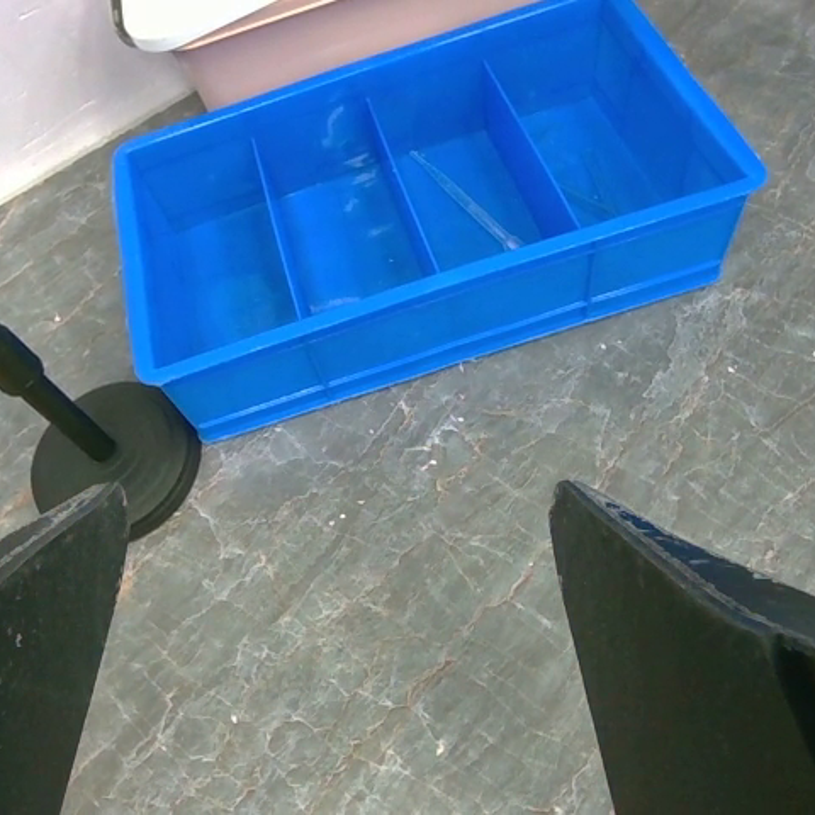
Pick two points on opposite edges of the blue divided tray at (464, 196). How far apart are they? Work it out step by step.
Physical size: about 34.6 cm
Opposite edges: (128, 301), (720, 113)
Apparent size = sqrt((720 - 128)^2 + (301 - 113)^2) = 621 px
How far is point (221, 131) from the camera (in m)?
0.485
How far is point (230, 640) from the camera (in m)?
0.401
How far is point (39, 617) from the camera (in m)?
0.107
